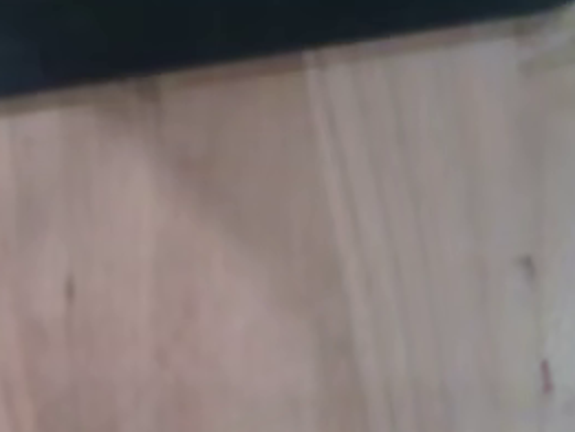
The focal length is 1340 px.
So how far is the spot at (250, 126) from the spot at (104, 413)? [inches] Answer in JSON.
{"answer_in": 1.6}
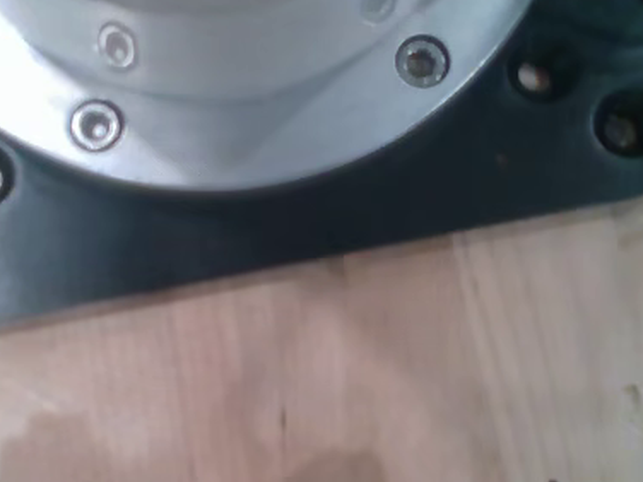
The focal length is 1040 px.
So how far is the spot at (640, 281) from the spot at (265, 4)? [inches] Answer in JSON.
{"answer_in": 4.1}
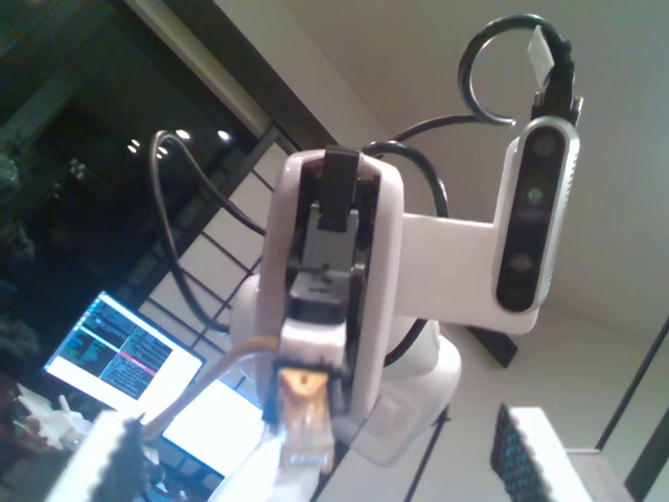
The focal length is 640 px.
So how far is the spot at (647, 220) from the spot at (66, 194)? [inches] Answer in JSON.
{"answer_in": 100.0}
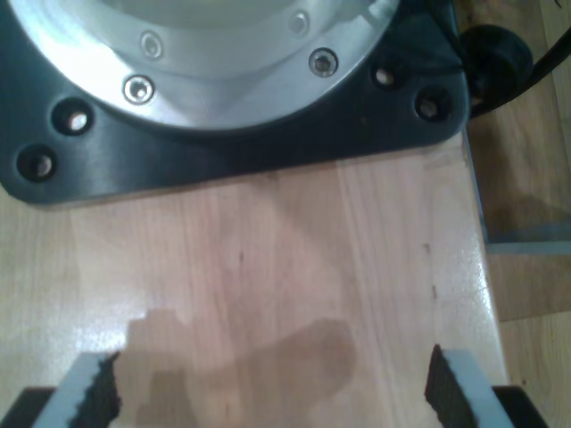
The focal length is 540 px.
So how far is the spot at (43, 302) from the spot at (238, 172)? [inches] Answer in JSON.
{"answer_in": 2.9}
